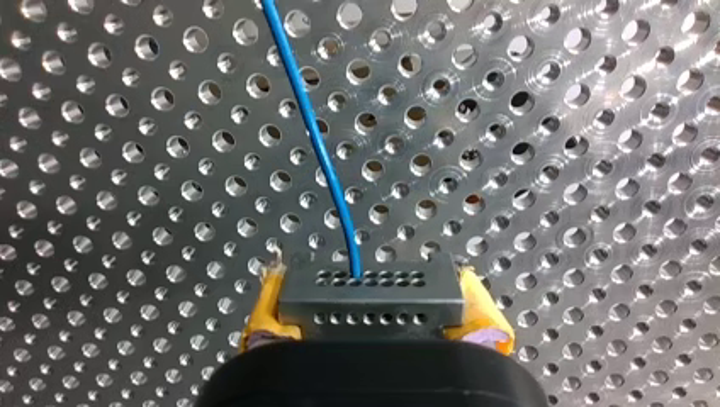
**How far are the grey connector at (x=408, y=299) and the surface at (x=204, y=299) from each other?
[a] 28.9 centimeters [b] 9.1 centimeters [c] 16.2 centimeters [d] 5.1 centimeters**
c

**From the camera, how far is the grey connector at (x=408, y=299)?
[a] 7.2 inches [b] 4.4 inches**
b

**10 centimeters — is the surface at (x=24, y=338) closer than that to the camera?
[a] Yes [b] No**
b

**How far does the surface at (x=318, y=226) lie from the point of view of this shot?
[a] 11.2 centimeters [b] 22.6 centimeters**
b

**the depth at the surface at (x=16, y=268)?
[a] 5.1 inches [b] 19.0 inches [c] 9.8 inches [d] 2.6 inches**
c

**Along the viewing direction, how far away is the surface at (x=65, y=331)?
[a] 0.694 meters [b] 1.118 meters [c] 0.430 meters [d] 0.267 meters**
d

